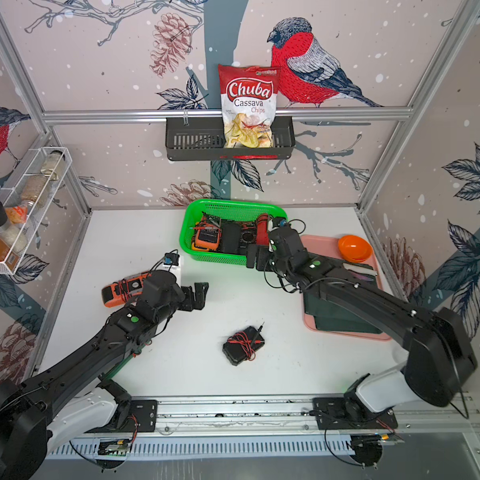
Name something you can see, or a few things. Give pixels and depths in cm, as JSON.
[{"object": "white wire spice rack", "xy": [27, 200], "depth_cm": 76.8}, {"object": "orange bowl", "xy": [352, 248], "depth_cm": 105.4}, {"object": "knife on board", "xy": [365, 269], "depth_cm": 101.7}, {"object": "Chuba cassava chips bag", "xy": [248, 94], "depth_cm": 83.0}]
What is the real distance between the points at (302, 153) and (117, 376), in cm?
98.3
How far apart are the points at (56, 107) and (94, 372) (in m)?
0.830
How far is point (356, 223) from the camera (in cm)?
119.0
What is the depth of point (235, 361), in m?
0.805
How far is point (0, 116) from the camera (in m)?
0.800
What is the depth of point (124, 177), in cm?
116.7
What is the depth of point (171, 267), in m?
0.707
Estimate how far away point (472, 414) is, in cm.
76.3
